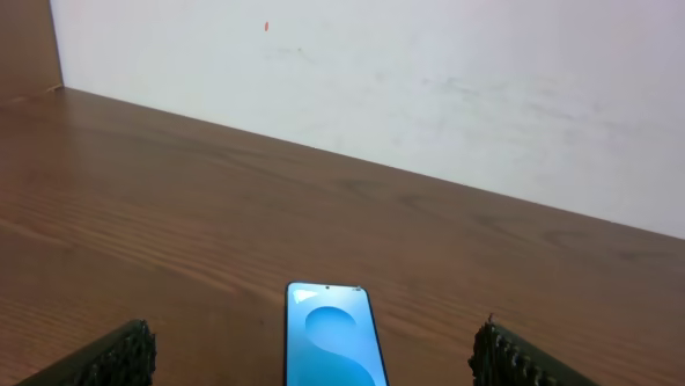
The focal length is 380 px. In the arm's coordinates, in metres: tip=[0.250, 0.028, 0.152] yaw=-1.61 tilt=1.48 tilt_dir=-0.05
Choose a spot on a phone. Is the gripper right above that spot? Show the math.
Phone: pixel (336, 384)
Going straight down, the gripper lands: below the picture
Gap right in the picture ~ 0.044 m
Gap up in the picture ~ 0.099 m
Picture right, in the arm's axes = (cos(yaw), sin(yaw)) = (cos(-1.61), sin(-1.61)) = (-0.039, -0.999)
Picture up, in the arm's axes = (-sin(yaw), cos(yaw)) = (0.999, -0.039)
Move = gap right * picture right + gap up * picture up = 0.044 * (-0.039, -0.999) + 0.099 * (0.999, -0.039) = (0.097, -0.048) m
New position = tip + move = (0.250, 0.028) + (0.097, -0.048) = (0.347, -0.020) m
Length of the move = sqrt(0.097**2 + (-0.048)**2) = 0.108 m
Lined up (within 0.02 m)? 0.108 >= 0.02, so no
